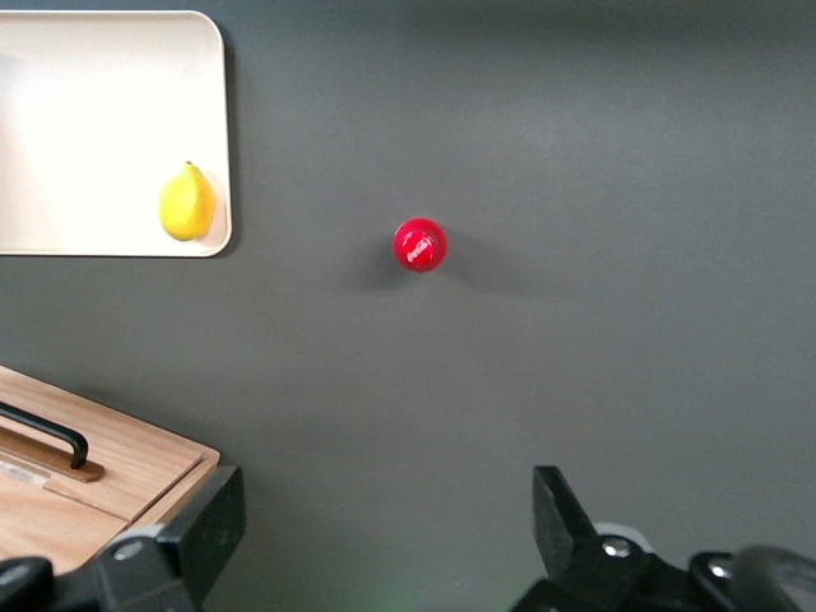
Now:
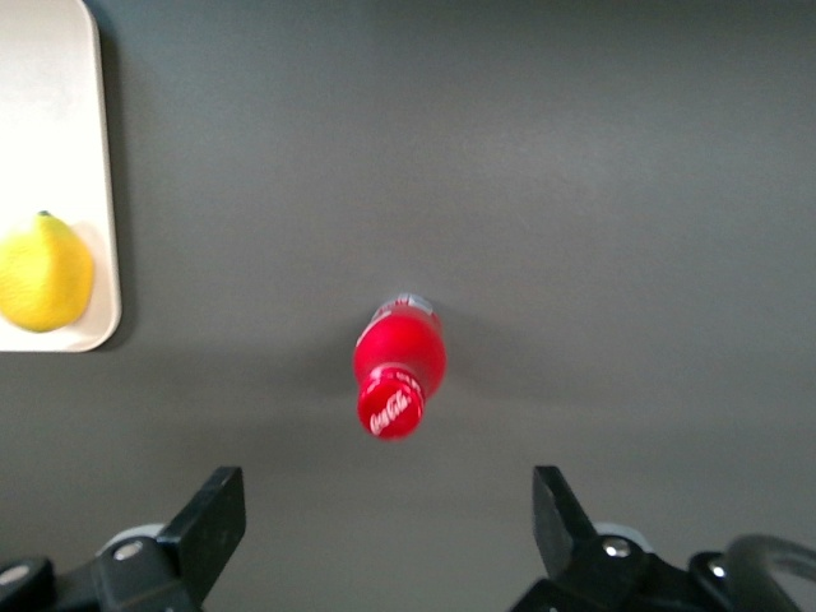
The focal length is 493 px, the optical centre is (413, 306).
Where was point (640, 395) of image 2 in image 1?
[578, 291]
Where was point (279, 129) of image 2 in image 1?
[339, 109]
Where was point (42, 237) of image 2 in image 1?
[189, 177]
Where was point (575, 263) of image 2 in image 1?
[534, 200]
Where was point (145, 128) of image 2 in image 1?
[251, 107]
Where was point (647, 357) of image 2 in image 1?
[583, 264]
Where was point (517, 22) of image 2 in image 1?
[497, 38]
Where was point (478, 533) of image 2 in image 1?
[469, 385]
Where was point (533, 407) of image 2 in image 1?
[506, 298]
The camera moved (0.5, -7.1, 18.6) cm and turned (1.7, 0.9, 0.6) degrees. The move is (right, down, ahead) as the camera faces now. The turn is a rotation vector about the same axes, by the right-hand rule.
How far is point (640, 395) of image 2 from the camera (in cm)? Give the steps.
Match in image 1: (578, 291)
Lens distortion: small
With the camera's turn undone = (578, 291) rotated by (-1.7, -0.9, -0.6) degrees = (569, 304)
Parallax in y = 304 - 395 = -91 px
Pixels from centre = 304 - 306 = -2 px
Depth = (focal length * move down - pixels from centre * move ahead) / parallax = (493 * (-7.1) - (-2) * 18.6) / (-91) = (-3500.3 - (-37.2)) / (-91) = -3463.1 / (-91) = 38.1 cm
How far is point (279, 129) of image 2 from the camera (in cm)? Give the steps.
Match in image 1: (339, 109)
Lens distortion: small
With the camera's turn undone = (339, 109) rotated by (-1.7, -0.9, -0.6) degrees = (330, 126)
Parallax in x = 330 - 279 = 51 px
Pixels from centre = 330 - 413 = -83 px
Depth = (focal length * move right - pixels from centre * move ahead) / parallax = (493 * 0.5 - (-83) * 18.6) / 51 = (246.5 - (-1543.8)) / 51 = 1790.3 / 51 = 35.1 cm
